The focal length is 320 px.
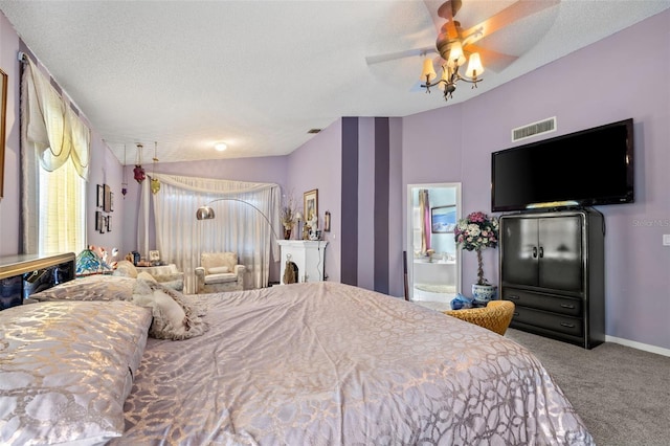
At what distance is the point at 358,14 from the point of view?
2.51 metres

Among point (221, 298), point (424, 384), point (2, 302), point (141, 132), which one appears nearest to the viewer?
point (424, 384)

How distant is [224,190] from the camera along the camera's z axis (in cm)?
649

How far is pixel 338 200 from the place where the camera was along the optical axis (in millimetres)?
5066

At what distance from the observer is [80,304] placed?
47.8 inches

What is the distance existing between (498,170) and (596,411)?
292 centimetres

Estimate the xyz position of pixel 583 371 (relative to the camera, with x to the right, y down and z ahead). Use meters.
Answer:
(2.00, 1.19, 2.55)

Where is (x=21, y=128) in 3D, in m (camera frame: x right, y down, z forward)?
(-2.07, -0.63, 2.09)

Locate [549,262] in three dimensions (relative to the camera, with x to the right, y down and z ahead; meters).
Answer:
(2.28, 0.42, 3.37)

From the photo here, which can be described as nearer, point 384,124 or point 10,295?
point 10,295

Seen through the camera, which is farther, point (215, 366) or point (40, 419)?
point (215, 366)

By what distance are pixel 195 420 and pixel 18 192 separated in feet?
7.41

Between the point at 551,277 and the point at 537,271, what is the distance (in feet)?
0.48

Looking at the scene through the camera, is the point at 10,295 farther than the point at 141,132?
No

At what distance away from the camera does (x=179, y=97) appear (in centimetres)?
349

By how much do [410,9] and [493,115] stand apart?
242 cm

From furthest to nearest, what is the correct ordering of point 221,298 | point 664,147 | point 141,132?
point 141,132
point 664,147
point 221,298

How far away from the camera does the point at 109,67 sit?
2.71m

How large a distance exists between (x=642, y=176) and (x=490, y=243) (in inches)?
64.0

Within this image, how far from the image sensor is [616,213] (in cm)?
321

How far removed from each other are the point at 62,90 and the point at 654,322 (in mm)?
5936

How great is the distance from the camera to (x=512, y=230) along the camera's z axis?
12.3 ft

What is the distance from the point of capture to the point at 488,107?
4.41 meters
